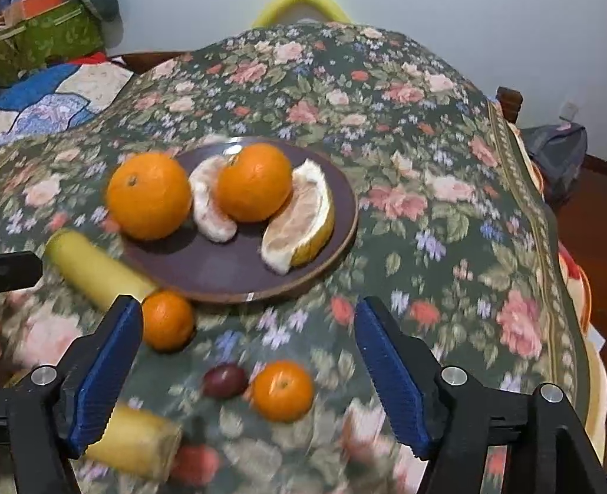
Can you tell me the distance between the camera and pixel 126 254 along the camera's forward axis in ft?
0.826

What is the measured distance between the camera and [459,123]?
18.62 inches

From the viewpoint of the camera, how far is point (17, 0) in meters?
0.926

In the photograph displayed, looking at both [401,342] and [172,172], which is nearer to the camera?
[401,342]

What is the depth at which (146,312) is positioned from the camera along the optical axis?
20.7 centimetres

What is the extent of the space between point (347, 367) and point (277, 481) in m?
0.081

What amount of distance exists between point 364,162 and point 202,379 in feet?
0.871

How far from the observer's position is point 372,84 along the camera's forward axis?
1.711 ft

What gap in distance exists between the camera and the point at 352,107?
492 mm

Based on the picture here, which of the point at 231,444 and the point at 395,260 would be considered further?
the point at 395,260

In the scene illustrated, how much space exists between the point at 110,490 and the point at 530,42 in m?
1.713

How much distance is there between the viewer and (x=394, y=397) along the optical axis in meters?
0.086

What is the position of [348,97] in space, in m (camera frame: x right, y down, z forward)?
(0.072, -0.217, 0.506)

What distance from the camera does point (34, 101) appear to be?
745 mm

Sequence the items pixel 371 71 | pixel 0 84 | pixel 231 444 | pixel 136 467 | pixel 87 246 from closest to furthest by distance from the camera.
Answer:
pixel 136 467 → pixel 231 444 → pixel 87 246 → pixel 371 71 → pixel 0 84

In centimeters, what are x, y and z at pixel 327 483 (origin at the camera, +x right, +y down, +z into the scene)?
(1.8, 12.7, 16.8)

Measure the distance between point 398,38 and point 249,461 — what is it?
69.0cm

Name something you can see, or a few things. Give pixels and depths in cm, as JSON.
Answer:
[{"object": "pomelo wedge", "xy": [302, 217], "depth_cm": 26.9}, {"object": "dark plum", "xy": [225, 380], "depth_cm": 19.7}, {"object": "peeled segment", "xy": [211, 205], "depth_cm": 28.3}, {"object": "dark plate", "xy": [234, 270], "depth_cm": 26.0}, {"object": "long yellow fruit", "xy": [98, 270], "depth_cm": 22.3}]
